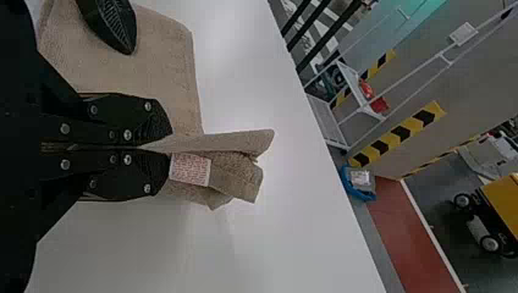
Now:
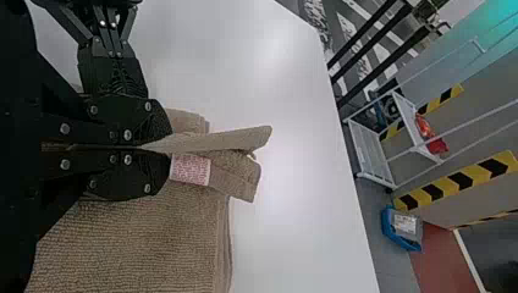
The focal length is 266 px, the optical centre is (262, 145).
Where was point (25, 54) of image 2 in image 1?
on the gripper
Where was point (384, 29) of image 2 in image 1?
[320, 6]
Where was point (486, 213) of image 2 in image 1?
[423, 160]
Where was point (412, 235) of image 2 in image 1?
[367, 186]
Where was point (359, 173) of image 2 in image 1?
hidden
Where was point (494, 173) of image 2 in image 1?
[425, 123]
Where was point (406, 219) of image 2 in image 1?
[360, 173]
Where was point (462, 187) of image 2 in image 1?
[402, 138]
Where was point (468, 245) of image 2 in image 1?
[413, 191]
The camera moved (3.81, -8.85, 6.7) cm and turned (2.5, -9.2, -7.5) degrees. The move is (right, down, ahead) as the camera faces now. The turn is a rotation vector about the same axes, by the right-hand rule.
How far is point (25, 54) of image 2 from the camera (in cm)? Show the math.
In image 1: it moves with the camera, so can't triangulate
Depth by eye ≈ 10.1 cm
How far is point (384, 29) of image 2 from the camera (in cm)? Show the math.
In image 1: (320, 6)
Lens distortion: small
Corrected for the turn = (320, 6) rotated by (-2.5, 9.2, 7.5) degrees = (383, 25)
Disparity in y = 25 − 29 = -4 px, too small to triangulate
Depth by eye ≈ 207.0 cm
